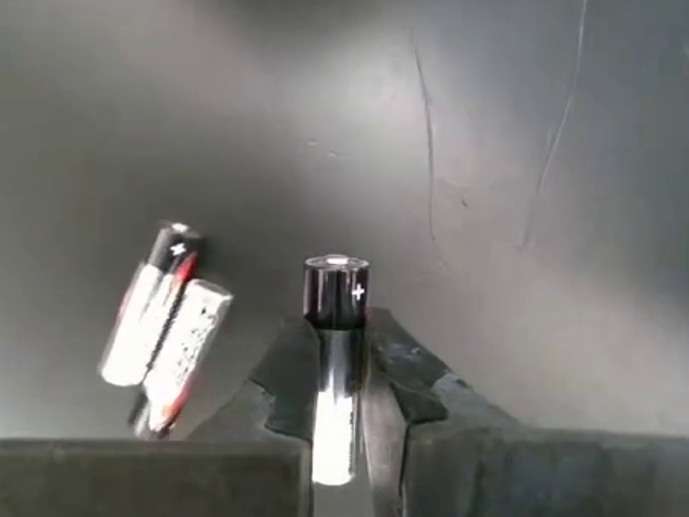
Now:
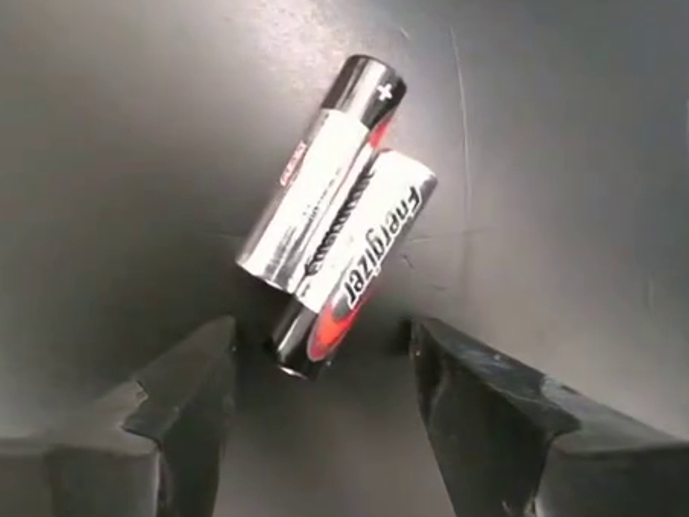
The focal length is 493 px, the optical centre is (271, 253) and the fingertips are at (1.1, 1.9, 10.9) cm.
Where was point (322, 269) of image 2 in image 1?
[152, 367]
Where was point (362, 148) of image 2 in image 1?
[170, 284]
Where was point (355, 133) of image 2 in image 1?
[158, 279]
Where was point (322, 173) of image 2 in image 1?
[137, 309]
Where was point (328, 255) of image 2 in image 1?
[155, 359]
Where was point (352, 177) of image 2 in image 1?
[170, 301]
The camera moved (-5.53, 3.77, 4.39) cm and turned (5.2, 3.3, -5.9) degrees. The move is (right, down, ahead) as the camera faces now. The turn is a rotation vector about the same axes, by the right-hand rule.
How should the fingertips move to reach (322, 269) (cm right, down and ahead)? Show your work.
Match in image 1: (152, 367)
Lens distortion: small
Corrected for the turn = (152, 367) rotated by (-5.2, -3.3, 5.9) degrees = (104, 403)
Shift in x = 104 - 322 = -218 px
Pixels from centre = 104 - 271 = -167 px
Depth = (focal length × move right - pixels from centre × move ahead) / shift = (493 × (-5.53) - (-167) × 4.39) / (-218) = (-2726.29 - (-733.13)) / (-218) = -1993.16 / (-218) = 9.1 cm
Right of the camera = (x - centre x) × depth / focal length = (322 - 271) × 9.1 / 493 = 0.9 cm
Down from the camera = (y - centre y) × depth / focal length = (269 - 253) × 9.1 / 493 = 0.3 cm
Offset = (right, down, depth) - fingertips = (0.9, 0.3, 9.1) - (1.1, 1.9, 10.9) = (-0.2, -1.6, -1.8) cm
Between the fingers? no
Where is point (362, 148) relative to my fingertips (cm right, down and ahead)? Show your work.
Match in image 1: (170, 284)
Lens distortion: small
Corrected for the turn = (170, 284) rotated by (-5.2, -3.3, 5.9) degrees = (134, 318)
Shift in x = 134 - 362 = -228 px
Pixels from centre = 134 - 271 = -137 px
Depth = (focal length × move right - pixels from centre × move ahead) / shift = (493 × (-5.53) - (-137) × 4.39) / (-228) = (-2726.29 - (-601.43)) / (-228) = -2124.86 / (-228) = 9.3 cm
Right of the camera = (x - centre x) × depth / focal length = (362 - 271) × 9.3 / 493 = 1.7 cm
Down from the camera = (y - centre y) × depth / focal length = (148 - 253) × 9.3 / 493 = -2.0 cm
Offset = (right, down, depth) - fingertips = (1.7, -2.0, 9.3) - (1.1, 1.9, 10.9) = (0.6, -3.9, -1.6) cm
Between the fingers? no
